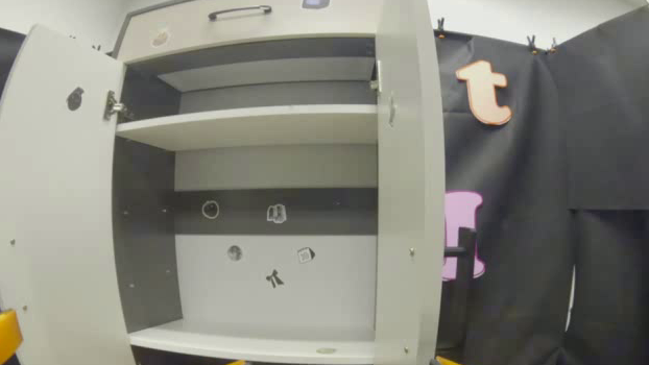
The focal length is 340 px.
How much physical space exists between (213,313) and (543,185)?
115.5 cm

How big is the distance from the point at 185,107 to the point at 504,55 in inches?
45.08

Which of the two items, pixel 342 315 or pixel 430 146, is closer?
pixel 430 146

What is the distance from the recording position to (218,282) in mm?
793

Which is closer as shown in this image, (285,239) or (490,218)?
(285,239)

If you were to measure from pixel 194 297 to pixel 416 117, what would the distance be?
2.573 feet

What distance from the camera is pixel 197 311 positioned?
786 millimetres

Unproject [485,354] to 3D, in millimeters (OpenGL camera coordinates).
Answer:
(577, -665, -933)

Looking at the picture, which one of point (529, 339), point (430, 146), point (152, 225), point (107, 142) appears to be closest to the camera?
point (430, 146)

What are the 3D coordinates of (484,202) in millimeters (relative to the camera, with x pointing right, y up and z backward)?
(522, -59, -1004)

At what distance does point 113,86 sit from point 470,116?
1034 mm

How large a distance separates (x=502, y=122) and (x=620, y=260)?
663mm

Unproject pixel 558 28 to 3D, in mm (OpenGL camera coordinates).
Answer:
(1040, 876, -1108)

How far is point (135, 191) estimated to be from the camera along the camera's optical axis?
618 millimetres

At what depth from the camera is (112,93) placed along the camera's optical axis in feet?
1.681

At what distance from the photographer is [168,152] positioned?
2.529ft

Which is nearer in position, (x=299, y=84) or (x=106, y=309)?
(x=106, y=309)

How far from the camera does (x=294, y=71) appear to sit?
71.7cm

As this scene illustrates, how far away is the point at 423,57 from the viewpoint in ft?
0.802

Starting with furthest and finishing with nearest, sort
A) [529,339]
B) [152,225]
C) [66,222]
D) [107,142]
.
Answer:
[529,339]
[152,225]
[107,142]
[66,222]

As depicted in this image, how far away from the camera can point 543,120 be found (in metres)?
1.035

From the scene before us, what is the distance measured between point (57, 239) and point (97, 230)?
10.2cm

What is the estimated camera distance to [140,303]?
0.592 m
